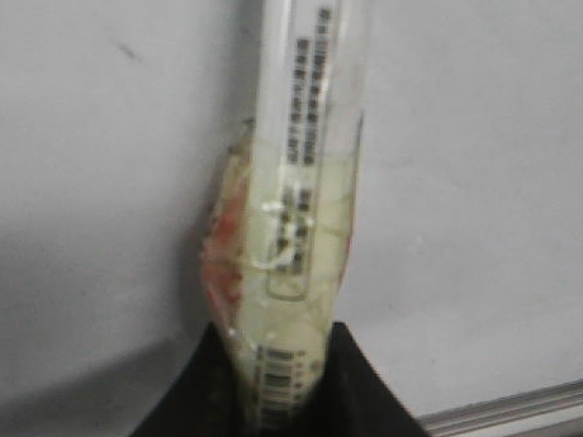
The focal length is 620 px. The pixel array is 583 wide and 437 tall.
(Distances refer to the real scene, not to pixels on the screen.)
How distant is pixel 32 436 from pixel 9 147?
6.6 cm

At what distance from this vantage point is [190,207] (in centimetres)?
11.1

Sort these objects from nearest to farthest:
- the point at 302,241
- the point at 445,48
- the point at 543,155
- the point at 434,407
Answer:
1. the point at 302,241
2. the point at 445,48
3. the point at 543,155
4. the point at 434,407

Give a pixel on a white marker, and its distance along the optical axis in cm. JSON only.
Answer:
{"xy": [309, 129], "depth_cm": 8.1}

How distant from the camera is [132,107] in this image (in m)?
0.10

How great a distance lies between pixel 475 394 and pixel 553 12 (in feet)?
0.33

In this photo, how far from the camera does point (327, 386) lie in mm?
95

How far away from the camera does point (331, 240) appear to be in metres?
0.09

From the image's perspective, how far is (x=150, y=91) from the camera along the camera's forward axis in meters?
0.10

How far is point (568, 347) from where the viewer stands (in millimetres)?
170

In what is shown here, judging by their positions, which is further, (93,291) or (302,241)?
(93,291)

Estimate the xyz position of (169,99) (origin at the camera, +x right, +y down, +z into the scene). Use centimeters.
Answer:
(-2.0, -1.9, 10.0)

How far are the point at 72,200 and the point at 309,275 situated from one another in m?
0.04

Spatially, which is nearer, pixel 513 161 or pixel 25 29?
pixel 25 29

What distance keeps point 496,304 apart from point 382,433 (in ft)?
0.27

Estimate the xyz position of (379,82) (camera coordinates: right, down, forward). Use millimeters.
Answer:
(15, -24, 109)

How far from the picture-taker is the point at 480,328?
0.15 metres

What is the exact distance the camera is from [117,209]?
0.11m
